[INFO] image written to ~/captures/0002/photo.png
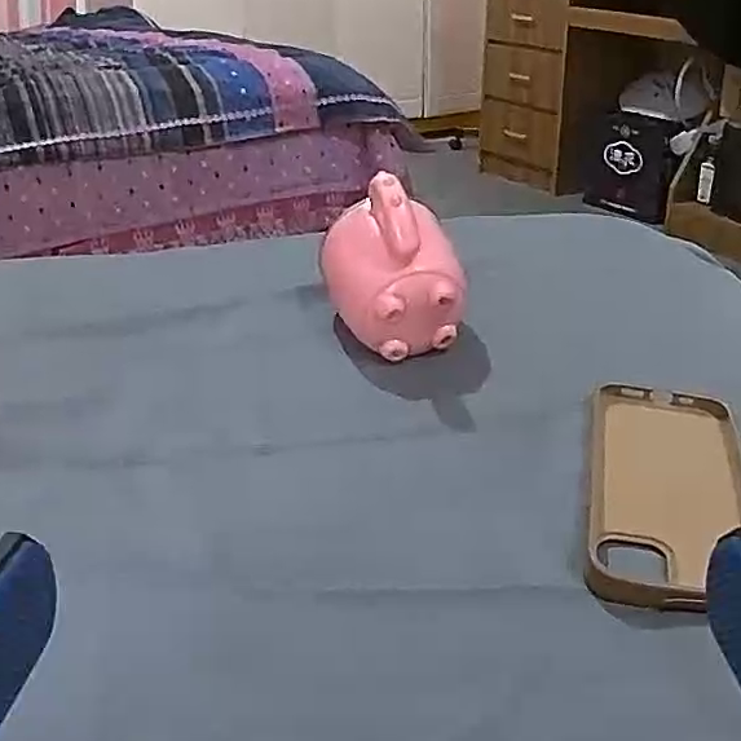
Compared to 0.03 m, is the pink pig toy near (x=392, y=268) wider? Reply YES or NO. YES
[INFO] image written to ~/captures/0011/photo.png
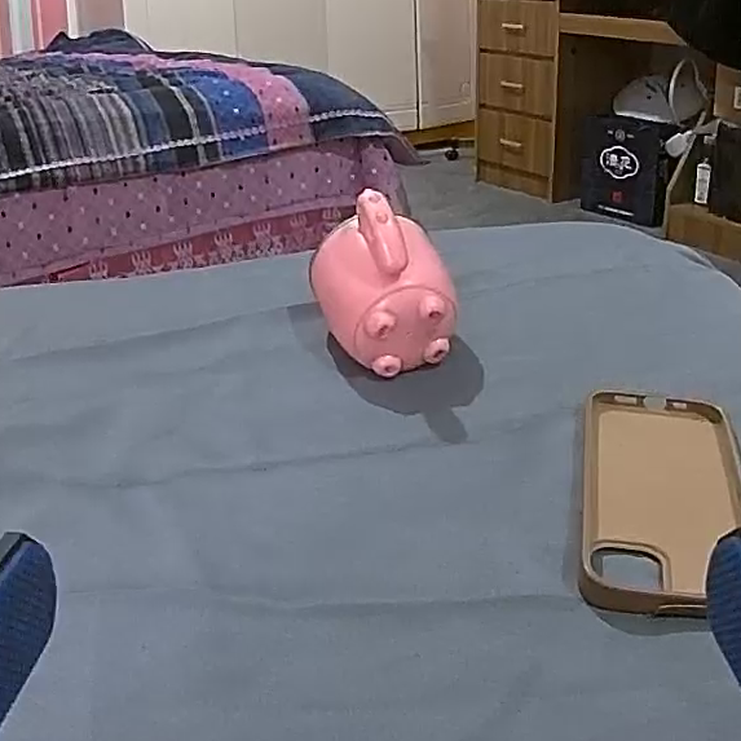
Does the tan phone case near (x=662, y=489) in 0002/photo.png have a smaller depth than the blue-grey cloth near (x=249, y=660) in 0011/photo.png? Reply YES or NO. NO
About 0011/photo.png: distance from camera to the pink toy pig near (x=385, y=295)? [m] ~0.425 m
